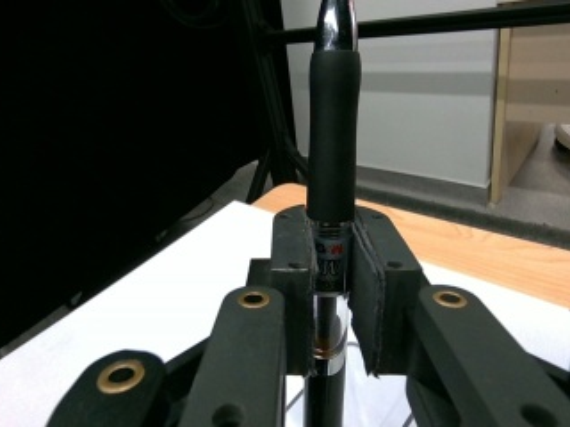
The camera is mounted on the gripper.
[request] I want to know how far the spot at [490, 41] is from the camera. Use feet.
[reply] around 3.7 feet
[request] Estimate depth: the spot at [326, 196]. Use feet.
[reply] around 0.3 feet
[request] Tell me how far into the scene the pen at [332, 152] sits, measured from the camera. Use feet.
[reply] around 0.3 feet
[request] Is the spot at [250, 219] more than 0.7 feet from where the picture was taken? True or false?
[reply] true
